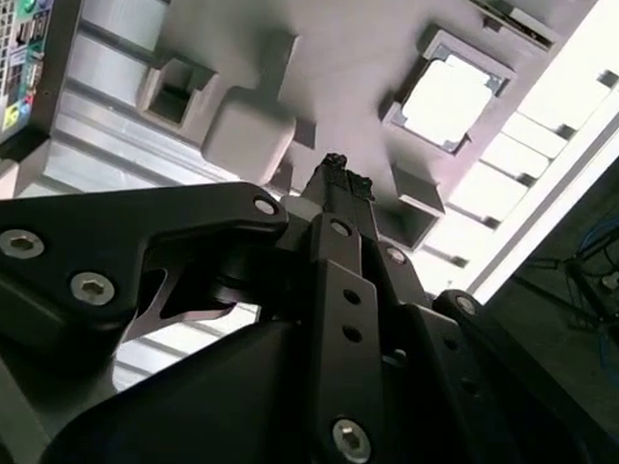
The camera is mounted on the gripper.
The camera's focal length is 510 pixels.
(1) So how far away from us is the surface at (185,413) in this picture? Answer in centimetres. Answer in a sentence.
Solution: From the viewpoint of this photo, the surface at (185,413) is 6.4 cm away.
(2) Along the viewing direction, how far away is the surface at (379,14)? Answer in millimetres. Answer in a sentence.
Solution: The surface at (379,14) sits 293 mm from the camera.
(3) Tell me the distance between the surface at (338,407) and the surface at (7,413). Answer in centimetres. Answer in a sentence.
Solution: The distance of the surface at (338,407) from the surface at (7,413) is about 4.6 cm.
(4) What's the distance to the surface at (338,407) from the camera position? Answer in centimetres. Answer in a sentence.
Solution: The camera is separated from the surface at (338,407) by 6.8 cm.
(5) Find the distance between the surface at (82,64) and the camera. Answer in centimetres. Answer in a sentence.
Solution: Along the camera's viewing axis, the surface at (82,64) is 31.7 cm out.
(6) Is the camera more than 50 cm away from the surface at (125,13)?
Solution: Nope.
